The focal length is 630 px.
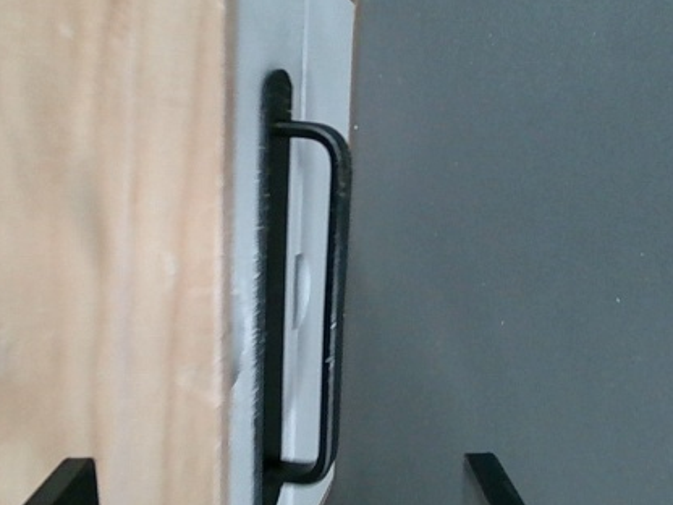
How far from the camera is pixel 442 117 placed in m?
0.41

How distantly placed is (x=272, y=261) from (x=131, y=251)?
63mm

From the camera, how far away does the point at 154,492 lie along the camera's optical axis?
252 millimetres

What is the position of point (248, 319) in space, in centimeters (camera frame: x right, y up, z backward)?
(-3.6, -2.8, -25.7)

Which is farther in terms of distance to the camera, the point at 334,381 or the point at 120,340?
the point at 334,381

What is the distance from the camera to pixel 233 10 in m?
0.21

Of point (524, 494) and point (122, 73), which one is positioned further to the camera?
point (524, 494)

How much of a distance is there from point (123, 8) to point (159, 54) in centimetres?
2.0

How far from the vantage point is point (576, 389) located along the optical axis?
1.365ft

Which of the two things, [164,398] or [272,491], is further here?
[272,491]

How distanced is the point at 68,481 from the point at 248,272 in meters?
0.13

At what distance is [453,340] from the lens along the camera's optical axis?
0.43 m

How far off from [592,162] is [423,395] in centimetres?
19.1

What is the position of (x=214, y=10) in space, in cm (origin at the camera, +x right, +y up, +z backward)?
(-4.1, 8.1, -20.9)

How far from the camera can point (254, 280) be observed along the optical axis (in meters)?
0.26

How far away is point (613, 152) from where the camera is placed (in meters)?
0.39

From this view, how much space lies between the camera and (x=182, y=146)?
0.725 feet
